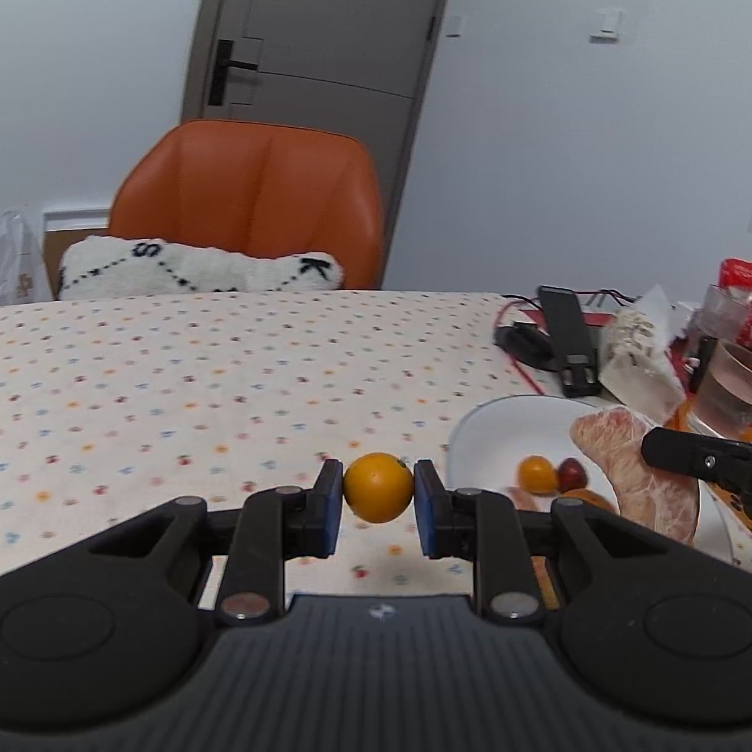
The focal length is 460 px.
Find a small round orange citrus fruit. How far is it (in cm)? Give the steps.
Position in the image: (378, 486)
Endpoints: (378, 452), (378, 523)
Size in the image = 523 − 452 = 71 px
Actual size ≈ 2.3 cm
Distance from the camera = focal length × actual size ÷ size in the image = 460 × 2.3 ÷ 71 = 14.9 cm
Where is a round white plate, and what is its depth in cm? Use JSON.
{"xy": [515, 431], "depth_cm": 30.6}
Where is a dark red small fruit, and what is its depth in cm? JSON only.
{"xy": [572, 473], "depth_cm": 27.8}
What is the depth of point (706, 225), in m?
0.71
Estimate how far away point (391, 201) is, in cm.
176.9
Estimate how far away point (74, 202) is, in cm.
125.7
